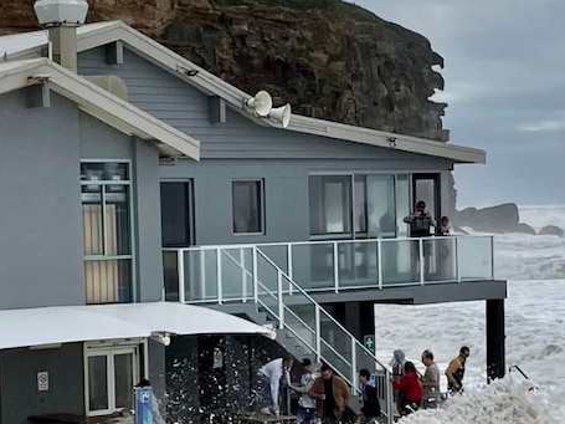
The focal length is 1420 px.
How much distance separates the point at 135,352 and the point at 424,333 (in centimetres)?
2934

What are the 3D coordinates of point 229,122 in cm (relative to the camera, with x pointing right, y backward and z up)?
(-102, -2714, 171)

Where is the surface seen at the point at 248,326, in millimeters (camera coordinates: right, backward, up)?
(-497, -20980, -1694)

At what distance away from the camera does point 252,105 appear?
88.2 feet

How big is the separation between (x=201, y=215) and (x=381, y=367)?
4466mm

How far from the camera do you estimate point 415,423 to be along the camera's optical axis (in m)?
21.9

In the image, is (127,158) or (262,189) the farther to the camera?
(262,189)

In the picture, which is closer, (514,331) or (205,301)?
(205,301)

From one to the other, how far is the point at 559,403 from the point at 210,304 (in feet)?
20.1

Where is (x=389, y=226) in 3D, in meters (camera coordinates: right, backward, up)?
(2.24, -29.72, -0.31)

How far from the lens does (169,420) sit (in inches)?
949

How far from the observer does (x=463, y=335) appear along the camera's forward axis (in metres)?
49.9

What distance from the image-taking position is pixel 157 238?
73.9ft

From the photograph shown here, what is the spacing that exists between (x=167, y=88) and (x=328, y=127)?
347 cm

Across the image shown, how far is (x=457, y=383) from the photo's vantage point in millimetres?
26704

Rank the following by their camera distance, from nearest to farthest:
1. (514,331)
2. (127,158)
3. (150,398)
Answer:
(150,398) < (127,158) < (514,331)

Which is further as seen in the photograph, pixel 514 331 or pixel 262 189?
pixel 514 331

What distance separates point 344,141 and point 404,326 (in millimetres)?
24333

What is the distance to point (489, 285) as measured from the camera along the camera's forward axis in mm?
28945

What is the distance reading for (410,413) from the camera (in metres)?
24.3

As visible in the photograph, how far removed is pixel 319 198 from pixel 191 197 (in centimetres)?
340

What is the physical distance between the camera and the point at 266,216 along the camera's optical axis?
27.7 m

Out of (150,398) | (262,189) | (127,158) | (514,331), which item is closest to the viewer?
(150,398)
